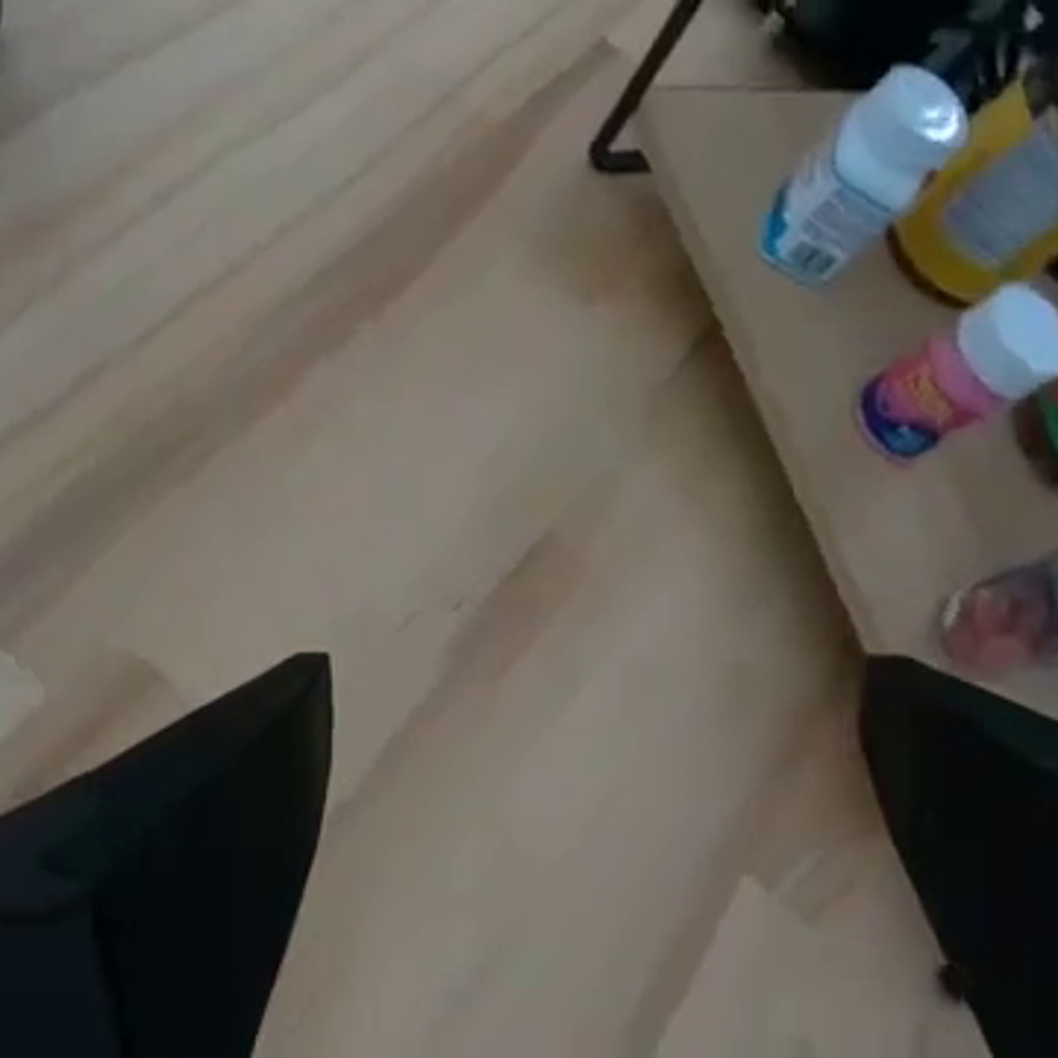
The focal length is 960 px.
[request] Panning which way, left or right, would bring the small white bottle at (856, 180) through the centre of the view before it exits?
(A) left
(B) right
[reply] (B) right
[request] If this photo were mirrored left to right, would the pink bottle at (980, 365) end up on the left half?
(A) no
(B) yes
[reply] (B) yes
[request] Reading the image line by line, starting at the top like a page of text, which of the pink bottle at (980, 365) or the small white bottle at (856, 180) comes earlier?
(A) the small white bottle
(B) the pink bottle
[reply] (A) the small white bottle
